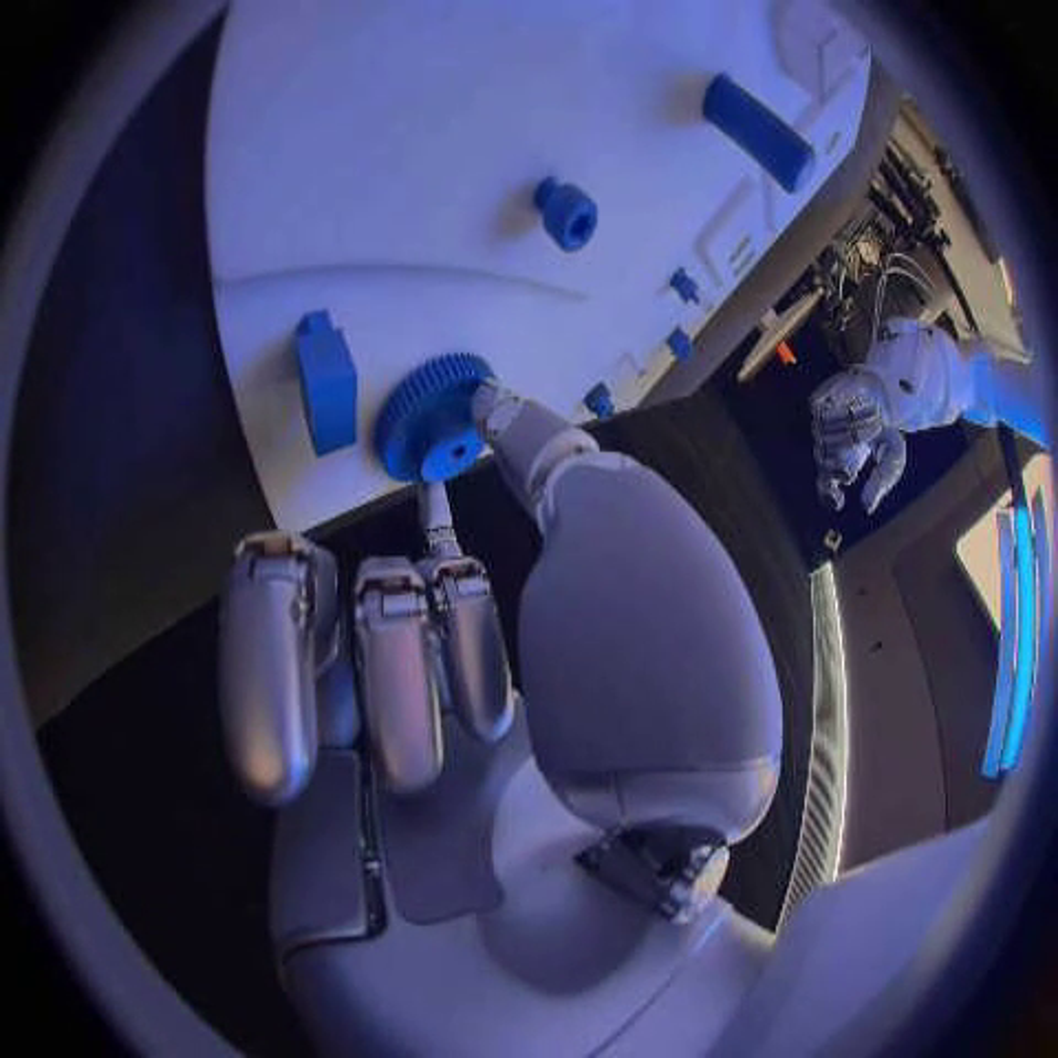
Q1. How long does the small blue block measure from end to end?
Options: 30 millimetres | 52 millimetres | 18 millimetres
A1. 30 millimetres

Q2. How far away from the viewer does the blue gear sit?
Options: 111 millimetres | 543 millimetres | 320 millimetres | 188 millimetres
A2. 111 millimetres

Q3. depth of the small blue block
Options: 54 millimetres | 35 millimetres
A3. 54 millimetres

Q4. how far the blue gear from the small blue block
Options: 35 millimetres | 96 millimetres | 58 millimetres
A4. 58 millimetres

